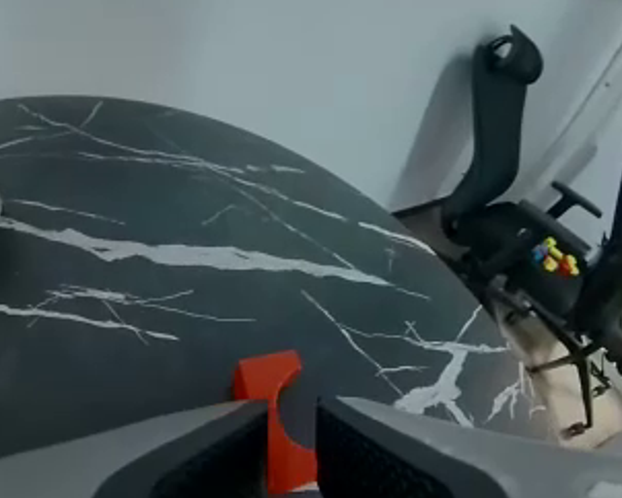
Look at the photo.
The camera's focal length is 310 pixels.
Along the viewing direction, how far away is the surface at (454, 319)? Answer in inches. 9.8 inches.
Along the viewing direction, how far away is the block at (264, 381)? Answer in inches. 5.7 inches.
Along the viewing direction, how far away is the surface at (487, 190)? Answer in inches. 43.3 inches.
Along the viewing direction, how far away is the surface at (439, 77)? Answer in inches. 35.8 inches.
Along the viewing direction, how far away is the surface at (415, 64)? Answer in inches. 31.5 inches.
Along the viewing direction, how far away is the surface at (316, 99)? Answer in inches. 27.6 inches.
